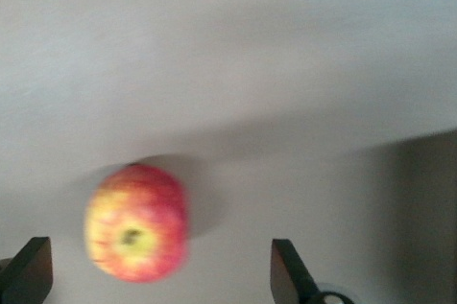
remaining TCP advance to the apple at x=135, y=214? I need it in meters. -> roughly 0.061 m
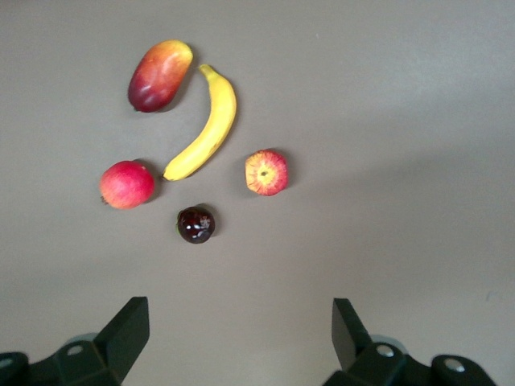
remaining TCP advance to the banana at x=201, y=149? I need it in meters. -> roughly 0.329 m
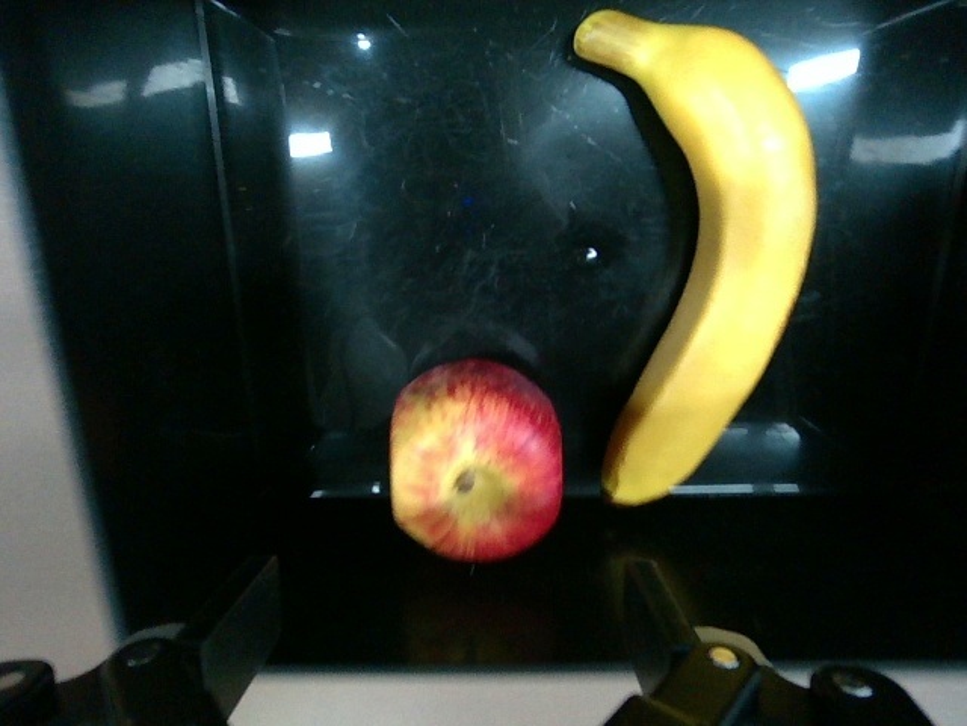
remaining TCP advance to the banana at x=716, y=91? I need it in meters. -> roughly 0.043 m
